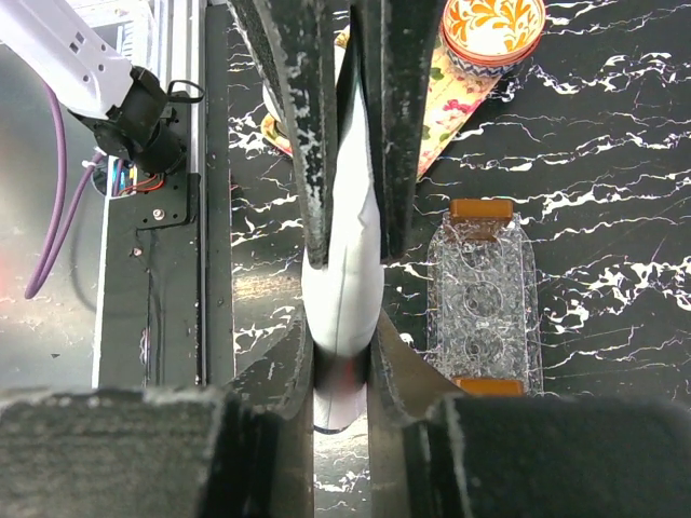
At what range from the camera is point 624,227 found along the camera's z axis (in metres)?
0.47

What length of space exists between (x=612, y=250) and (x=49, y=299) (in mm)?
678

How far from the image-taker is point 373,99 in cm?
6.7

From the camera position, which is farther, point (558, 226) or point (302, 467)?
point (558, 226)

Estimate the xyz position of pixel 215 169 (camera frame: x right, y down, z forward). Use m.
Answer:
(-0.176, -0.123, 0.554)

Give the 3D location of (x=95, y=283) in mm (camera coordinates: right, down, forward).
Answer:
(-320, 25, 527)

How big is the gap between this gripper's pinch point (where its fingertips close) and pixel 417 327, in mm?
332

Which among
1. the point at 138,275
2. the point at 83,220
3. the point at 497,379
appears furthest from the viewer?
the point at 83,220

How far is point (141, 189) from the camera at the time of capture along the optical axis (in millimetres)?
545

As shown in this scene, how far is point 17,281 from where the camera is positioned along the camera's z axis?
1.772ft

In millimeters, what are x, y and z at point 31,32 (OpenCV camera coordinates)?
(-255, -185, 336)

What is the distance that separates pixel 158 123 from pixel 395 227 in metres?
0.50

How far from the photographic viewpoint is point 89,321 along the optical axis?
0.51 m

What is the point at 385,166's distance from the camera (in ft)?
0.24

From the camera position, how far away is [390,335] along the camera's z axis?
0.373 feet

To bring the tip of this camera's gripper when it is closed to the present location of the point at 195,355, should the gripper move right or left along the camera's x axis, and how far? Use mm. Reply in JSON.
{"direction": "left", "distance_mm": 176}

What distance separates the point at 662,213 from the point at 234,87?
558 millimetres

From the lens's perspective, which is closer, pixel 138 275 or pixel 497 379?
pixel 497 379

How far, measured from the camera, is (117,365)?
49.0 centimetres

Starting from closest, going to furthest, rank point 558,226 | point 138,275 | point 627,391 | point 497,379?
point 497,379, point 627,391, point 558,226, point 138,275

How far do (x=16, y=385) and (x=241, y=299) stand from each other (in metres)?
0.29

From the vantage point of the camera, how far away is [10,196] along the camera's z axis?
0.58 metres

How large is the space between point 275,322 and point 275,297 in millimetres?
29

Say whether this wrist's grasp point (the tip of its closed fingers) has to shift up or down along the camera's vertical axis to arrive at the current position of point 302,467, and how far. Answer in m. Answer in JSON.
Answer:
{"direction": "down", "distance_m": 0.020}

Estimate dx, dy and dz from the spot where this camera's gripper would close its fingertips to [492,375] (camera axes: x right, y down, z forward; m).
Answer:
(0.130, 0.081, 0.229)

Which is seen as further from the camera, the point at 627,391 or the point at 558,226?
the point at 558,226

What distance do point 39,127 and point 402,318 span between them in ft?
1.92
